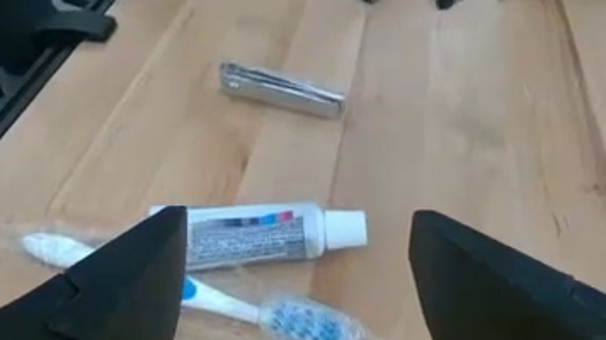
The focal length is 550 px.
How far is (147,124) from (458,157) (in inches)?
6.88

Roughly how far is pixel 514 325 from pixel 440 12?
1.178 ft

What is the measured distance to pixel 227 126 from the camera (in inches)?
12.46

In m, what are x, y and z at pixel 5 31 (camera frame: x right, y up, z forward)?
(-0.220, 0.103, 0.388)

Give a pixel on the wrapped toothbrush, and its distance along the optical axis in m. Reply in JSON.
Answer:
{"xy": [228, 310], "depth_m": 0.233}

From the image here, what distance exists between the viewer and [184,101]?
33.3 centimetres

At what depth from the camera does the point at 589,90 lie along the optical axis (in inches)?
13.37

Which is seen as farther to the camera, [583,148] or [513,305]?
[583,148]

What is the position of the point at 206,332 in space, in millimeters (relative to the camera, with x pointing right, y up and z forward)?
(-40, -67, 230)

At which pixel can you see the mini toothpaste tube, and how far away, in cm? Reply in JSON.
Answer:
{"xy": [256, 235], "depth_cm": 24.7}

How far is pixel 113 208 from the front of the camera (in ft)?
0.901

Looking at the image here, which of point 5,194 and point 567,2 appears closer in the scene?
point 5,194

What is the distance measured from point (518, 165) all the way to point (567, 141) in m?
0.035

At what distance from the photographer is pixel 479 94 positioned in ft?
1.107

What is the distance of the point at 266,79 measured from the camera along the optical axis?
329 mm

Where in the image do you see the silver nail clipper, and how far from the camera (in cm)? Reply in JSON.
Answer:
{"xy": [280, 89], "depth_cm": 32.4}

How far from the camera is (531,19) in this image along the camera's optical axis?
1.292 feet

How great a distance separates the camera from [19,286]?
24.3 centimetres

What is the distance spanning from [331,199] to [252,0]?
0.673ft

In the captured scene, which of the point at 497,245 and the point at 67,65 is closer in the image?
the point at 497,245
